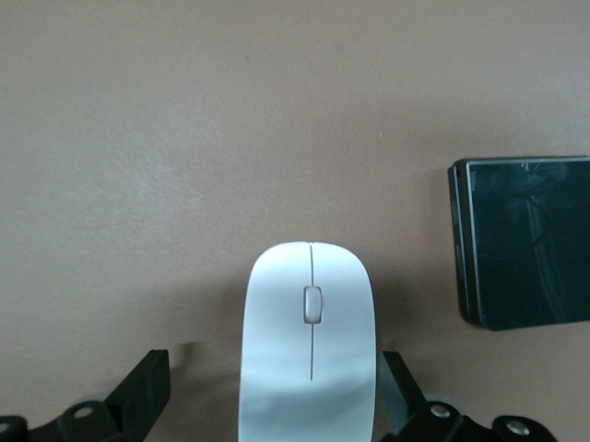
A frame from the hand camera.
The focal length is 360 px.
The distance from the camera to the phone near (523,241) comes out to 0.166 metres.
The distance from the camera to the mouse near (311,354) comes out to 0.145 metres.
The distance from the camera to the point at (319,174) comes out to 0.172 metres.
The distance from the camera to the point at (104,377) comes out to 0.159 metres.
